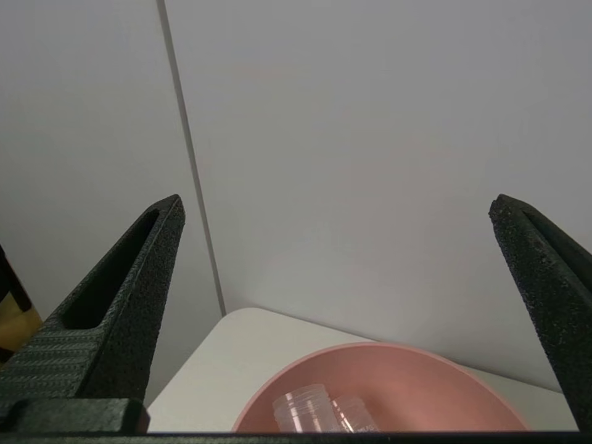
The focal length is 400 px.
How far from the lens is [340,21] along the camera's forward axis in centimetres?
20.9

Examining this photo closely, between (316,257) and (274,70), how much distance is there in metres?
0.14

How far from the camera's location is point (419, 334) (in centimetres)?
31.0

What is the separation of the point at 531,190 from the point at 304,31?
0.504 feet

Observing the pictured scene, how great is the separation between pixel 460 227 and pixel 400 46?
0.11 meters

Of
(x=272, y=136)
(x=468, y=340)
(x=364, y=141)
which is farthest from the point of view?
(x=468, y=340)

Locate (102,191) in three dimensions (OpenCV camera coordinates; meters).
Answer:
(-0.181, -0.029, 0.377)

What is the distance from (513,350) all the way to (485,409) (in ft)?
0.31

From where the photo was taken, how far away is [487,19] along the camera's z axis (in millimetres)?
182

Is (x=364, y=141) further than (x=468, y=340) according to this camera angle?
No

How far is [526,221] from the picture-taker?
0.10 metres

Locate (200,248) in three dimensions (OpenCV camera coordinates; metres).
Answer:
(-0.086, 0.023, 0.360)

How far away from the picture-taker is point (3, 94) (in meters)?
0.36

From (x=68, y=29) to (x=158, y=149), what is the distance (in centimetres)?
10.3

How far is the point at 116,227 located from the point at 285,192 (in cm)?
20.6

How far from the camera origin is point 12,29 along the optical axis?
314mm

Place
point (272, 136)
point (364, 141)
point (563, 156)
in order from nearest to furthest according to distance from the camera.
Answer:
point (563, 156)
point (364, 141)
point (272, 136)

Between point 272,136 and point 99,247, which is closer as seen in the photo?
point 272,136

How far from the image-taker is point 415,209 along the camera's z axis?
9.92 inches

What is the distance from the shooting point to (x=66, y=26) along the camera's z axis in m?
0.29

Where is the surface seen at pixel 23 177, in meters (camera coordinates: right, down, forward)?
(-0.288, -0.047, 0.425)

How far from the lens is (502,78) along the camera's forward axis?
0.631 feet

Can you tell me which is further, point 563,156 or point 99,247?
point 99,247
